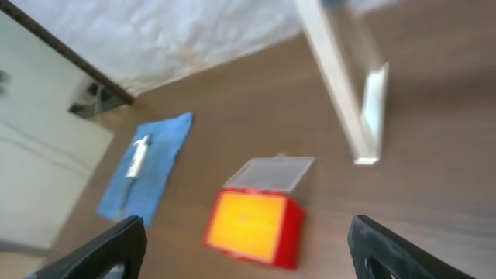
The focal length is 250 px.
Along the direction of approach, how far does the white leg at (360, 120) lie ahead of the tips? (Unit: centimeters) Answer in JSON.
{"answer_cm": 20.5}

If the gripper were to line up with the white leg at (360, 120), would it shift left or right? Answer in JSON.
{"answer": "right"}

